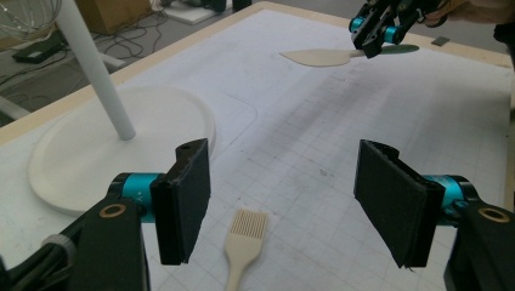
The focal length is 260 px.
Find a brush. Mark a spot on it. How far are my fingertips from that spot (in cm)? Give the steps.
Where the fingertips would meet: pixel (280, 162), depth ≈ 11.4 cm
Brush: pixel (243, 241), depth ≈ 22.7 cm
Forward = object depth - fingertip depth = 22.7 - 11.4 = 11.3 cm
Right of the fingertips ≈ -2.2 cm
Down from the fingertips ≈ 7.6 cm
Total distance = sqrt(forward^2 + right^2 + down^2) = sqrt(11.3^2 + (-2.2)^2 + 7.6^2) = 13.8 cm
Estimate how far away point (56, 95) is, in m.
1.499
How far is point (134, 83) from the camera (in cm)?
41.4
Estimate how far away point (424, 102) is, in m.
0.374
